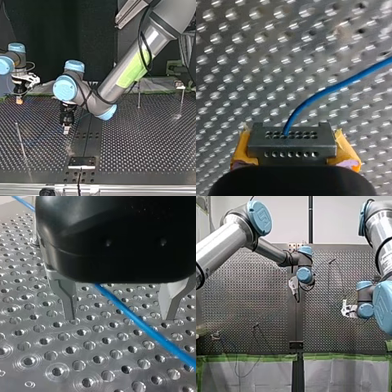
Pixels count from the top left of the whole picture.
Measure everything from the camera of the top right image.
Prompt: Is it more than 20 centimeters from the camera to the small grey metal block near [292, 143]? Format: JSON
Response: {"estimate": false}

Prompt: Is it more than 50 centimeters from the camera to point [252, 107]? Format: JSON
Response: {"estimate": false}

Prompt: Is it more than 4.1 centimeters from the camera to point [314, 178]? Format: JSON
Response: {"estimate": true}

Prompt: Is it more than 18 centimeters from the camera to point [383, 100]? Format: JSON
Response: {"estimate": true}

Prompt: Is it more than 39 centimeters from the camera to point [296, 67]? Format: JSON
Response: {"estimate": false}

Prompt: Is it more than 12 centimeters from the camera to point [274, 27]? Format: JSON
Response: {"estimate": true}

